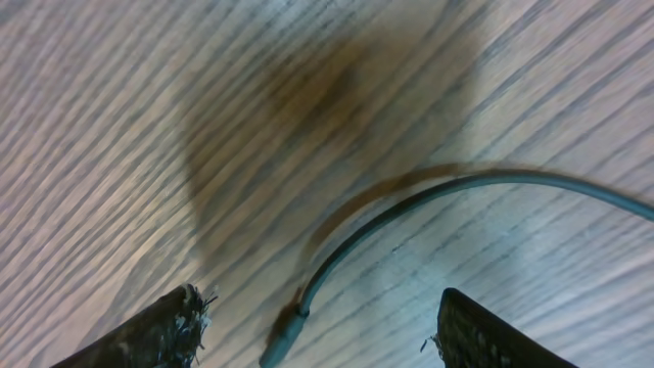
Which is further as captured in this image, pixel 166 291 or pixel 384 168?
pixel 166 291

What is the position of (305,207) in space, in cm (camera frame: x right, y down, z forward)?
(-0.7, 0.9, 12.2)

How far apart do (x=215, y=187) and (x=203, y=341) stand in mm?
76

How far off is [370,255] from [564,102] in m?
0.083

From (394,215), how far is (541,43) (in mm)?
70

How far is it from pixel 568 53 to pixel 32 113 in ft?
0.582

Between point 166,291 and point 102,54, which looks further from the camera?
point 166,291

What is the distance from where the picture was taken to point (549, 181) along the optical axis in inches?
4.42

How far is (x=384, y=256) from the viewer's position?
0.417ft

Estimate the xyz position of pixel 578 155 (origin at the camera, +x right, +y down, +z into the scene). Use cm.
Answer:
(8.6, -0.9, 11.0)

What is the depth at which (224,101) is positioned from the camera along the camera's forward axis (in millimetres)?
110

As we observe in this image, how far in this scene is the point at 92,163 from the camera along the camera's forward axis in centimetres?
12.0

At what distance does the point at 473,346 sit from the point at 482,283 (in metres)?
0.061

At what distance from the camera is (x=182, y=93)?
11.0 cm

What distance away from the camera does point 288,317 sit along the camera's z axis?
0.457 feet

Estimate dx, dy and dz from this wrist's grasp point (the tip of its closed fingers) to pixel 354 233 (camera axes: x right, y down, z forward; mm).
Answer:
(11, -16, 30)

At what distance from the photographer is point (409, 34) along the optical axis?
100mm

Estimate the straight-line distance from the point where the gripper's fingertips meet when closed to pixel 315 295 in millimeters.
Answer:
42

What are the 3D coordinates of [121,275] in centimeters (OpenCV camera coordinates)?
(-8.4, 3.9, 13.7)

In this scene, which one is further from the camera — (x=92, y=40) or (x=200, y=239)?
(x=200, y=239)

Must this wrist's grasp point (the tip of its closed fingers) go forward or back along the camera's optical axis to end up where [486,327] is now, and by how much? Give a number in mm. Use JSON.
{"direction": "back", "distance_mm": 25}

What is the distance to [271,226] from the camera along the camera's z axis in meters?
0.125

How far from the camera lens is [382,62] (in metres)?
0.103

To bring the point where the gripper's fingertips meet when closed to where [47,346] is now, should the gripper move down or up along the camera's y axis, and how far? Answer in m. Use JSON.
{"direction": "down", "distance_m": 0.041}

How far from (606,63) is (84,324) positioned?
0.223m
